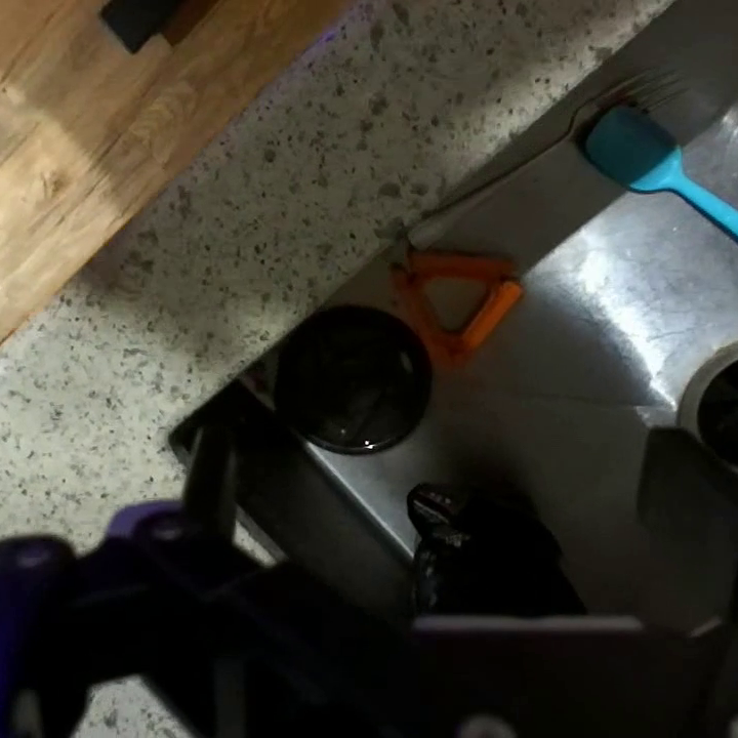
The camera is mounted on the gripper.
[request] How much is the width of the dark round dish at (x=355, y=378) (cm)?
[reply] 11.0cm
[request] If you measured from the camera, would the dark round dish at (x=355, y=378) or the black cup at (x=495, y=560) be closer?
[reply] The black cup
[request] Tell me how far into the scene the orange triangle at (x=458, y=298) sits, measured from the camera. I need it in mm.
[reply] 511mm
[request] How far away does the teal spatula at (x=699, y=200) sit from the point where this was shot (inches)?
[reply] 18.7in
